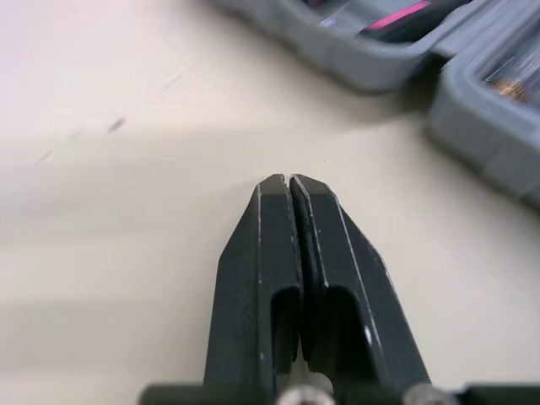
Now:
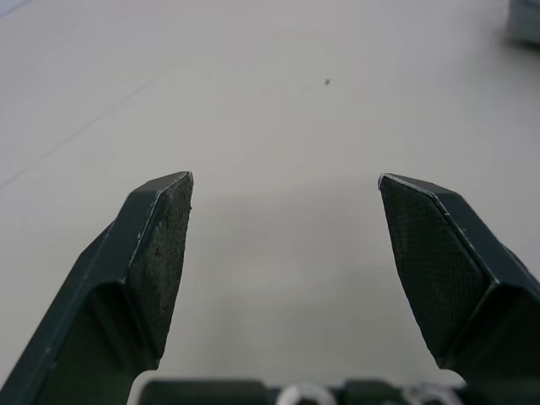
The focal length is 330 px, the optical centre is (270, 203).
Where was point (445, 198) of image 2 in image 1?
on the gripper
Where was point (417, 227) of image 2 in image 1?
on the gripper
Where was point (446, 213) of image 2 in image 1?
on the gripper
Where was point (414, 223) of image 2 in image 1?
on the gripper
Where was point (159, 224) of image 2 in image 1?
on the gripper
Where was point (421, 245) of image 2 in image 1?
on the gripper
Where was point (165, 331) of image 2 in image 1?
on the gripper
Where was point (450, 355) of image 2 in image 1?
on the gripper
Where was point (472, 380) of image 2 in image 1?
on the gripper
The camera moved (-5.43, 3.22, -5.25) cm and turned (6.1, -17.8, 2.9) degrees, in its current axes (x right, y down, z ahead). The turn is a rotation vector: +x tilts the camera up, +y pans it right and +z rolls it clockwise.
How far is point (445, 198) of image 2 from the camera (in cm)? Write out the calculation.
Same point in image 1: it moves with the camera, so can't triangulate
Depth ≈ 7.0 cm
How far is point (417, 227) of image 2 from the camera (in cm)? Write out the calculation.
Same point in image 1: it moves with the camera, so can't triangulate
Depth ≈ 7.6 cm
